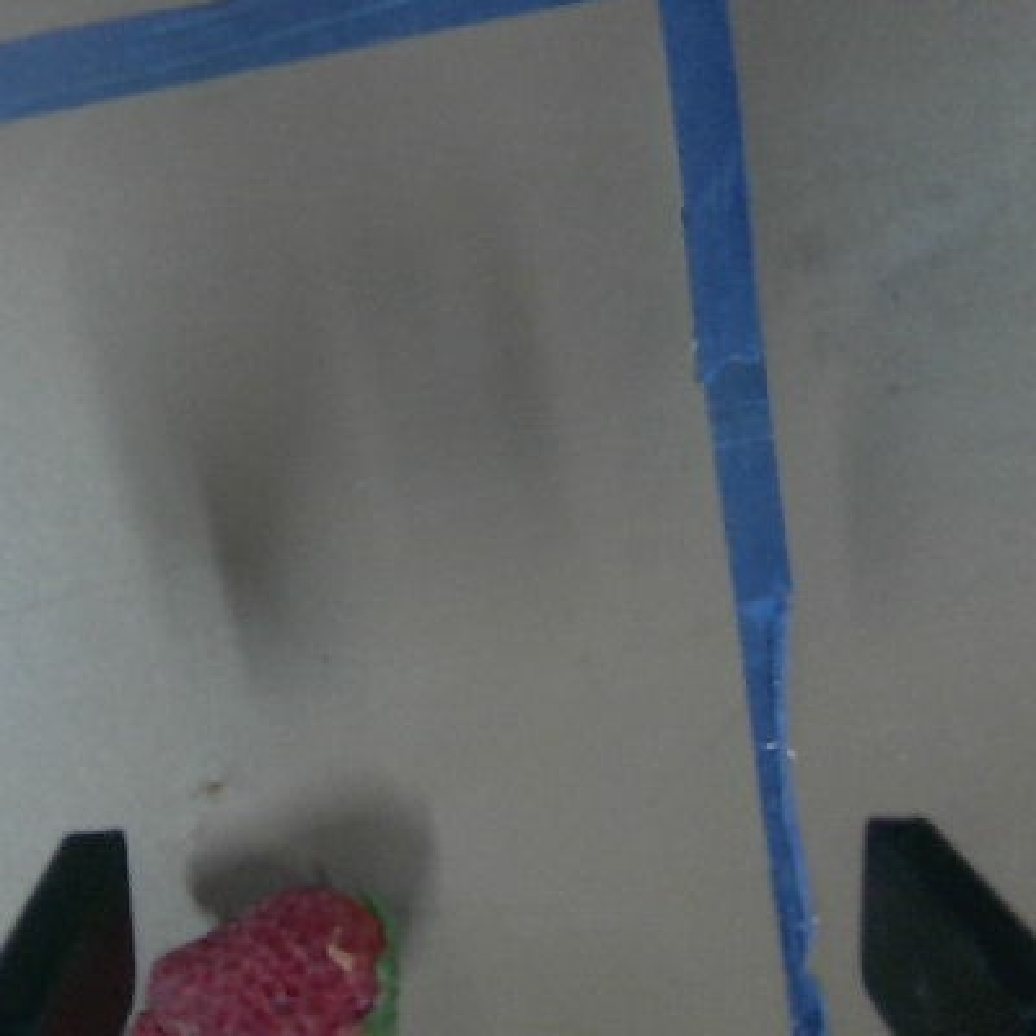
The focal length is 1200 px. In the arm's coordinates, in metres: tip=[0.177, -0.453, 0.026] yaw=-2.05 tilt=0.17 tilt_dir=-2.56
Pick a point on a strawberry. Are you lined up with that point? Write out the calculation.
Strawberry: pixel (299, 969)
Spot straight below the gripper: (444, 741)
Gap right in the image ≈ -0.025 m
Gap up in the image ≈ -0.023 m
Image right, in the arm's axes = (cos(yaw), sin(yaw)) = (cos(-2.05), sin(-2.05)) = (-0.461, -0.887)
Image up, in the arm's axes = (-sin(yaw), cos(yaw)) = (0.887, -0.461)
Move = gap right · image right + gap up · image up = -0.025 · (-0.461, -0.887) + (-0.023) · (0.887, -0.461) = (-0.009, 0.033) m
New position = tip + move = (0.177, -0.453) + (-0.009, 0.033) = (0.168, -0.420) m
Distance to move = √((-0.009)² + 0.033²) = 0.034 m
Lined up (within 0.02 m)? 0.034 ≥ 0.02, so no
